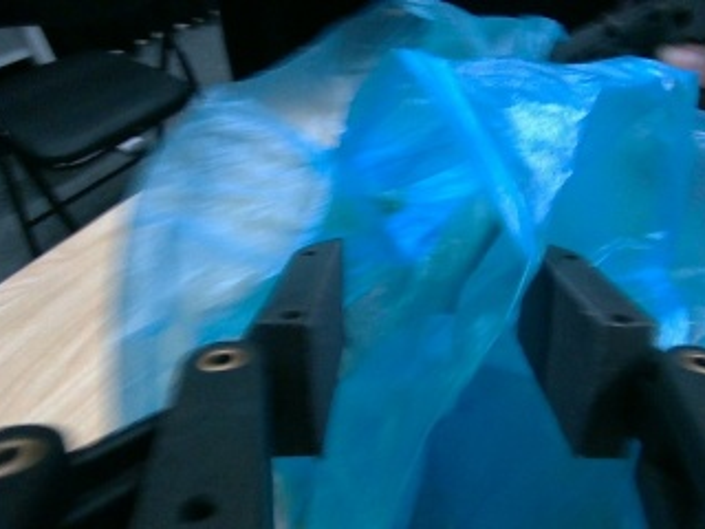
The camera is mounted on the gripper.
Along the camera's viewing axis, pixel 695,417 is 5.4 cm out.
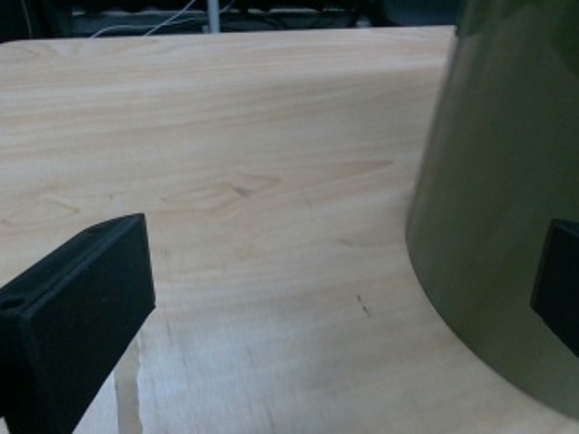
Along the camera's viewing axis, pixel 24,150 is 21.8 cm out.
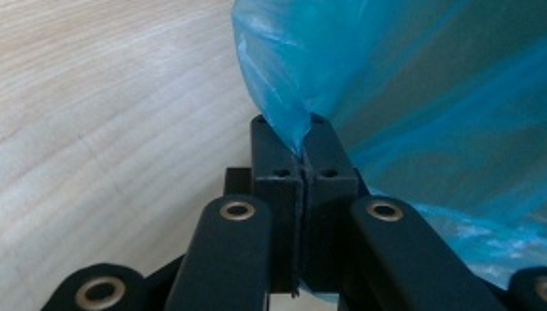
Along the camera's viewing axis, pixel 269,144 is 9.7 cm out.
